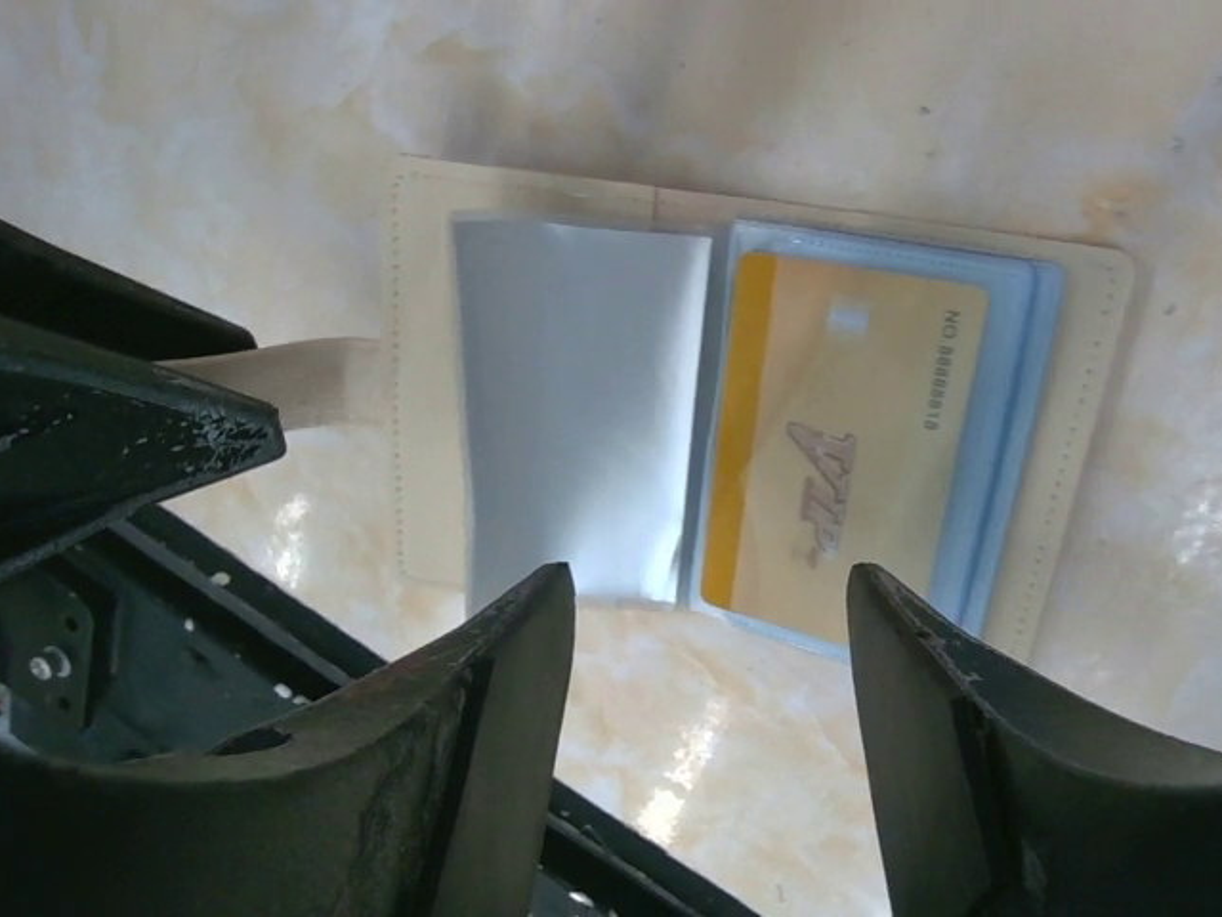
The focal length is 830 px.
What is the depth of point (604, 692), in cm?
23.7
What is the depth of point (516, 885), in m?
0.10
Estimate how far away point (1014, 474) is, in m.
0.17
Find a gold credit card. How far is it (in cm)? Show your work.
Pixel: (852, 342)
Edges: (807, 633), (865, 267)
Span in the image = √((865 − 807)² + (633 − 267)²) = 371 px
Real span ≈ 8.5 cm
Distance from the camera = focal length × real span ÷ span in the image = 830 × 8.5 ÷ 371 = 19.0 cm
